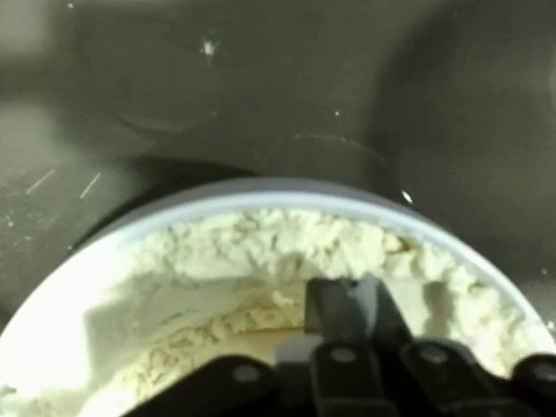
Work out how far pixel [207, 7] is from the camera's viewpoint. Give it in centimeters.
About 22cm.
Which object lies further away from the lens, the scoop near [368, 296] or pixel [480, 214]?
Pixel [480, 214].
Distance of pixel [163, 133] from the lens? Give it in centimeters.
About 23cm.
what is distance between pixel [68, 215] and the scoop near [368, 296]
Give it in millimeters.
About 121mm.
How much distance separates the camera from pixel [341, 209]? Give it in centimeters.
About 17cm.
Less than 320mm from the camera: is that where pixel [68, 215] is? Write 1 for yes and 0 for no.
1
